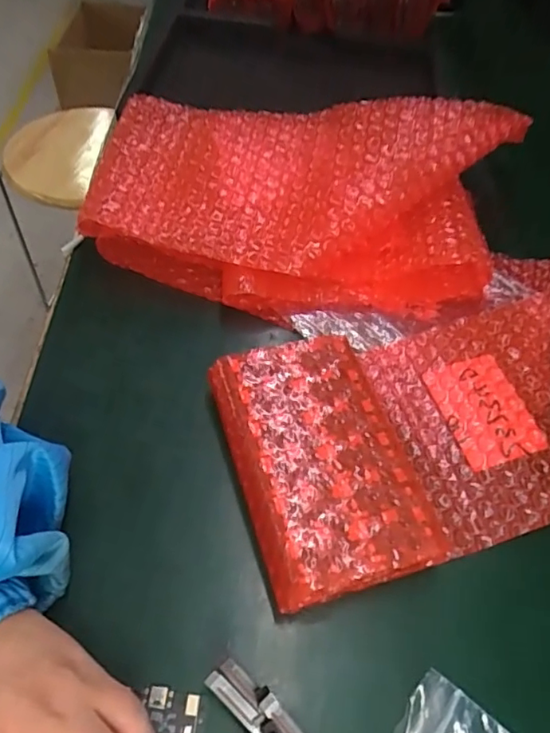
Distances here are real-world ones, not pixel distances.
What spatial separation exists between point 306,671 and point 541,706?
0.110 m

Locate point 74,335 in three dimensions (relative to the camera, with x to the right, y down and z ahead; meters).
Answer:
(-0.134, -0.020, 0.358)

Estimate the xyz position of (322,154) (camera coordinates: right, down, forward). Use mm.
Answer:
(34, -153, 389)

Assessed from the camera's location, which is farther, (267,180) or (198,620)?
(267,180)

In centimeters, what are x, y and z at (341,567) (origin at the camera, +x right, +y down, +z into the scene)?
(3.1, 9.3, 24.9)

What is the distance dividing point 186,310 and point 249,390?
105 mm

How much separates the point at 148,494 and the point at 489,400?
0.214m

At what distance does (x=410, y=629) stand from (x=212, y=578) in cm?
10.0

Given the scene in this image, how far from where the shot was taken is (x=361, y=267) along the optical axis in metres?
0.383

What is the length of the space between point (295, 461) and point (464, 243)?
202 millimetres

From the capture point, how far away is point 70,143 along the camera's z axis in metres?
1.050

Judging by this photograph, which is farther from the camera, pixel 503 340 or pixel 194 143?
pixel 194 143

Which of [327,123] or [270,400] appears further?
[327,123]

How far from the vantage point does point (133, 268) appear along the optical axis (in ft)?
1.302

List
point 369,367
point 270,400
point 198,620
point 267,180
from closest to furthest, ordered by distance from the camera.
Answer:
point 198,620
point 270,400
point 369,367
point 267,180

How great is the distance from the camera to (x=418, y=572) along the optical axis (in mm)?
277

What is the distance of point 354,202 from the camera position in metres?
0.366

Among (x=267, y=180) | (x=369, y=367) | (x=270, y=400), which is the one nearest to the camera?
(x=270, y=400)

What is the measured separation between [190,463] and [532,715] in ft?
0.683

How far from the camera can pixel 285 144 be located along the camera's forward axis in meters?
0.412

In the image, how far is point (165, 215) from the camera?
14.98 inches

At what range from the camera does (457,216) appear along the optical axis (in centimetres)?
39.0

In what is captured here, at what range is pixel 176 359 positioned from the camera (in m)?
0.356
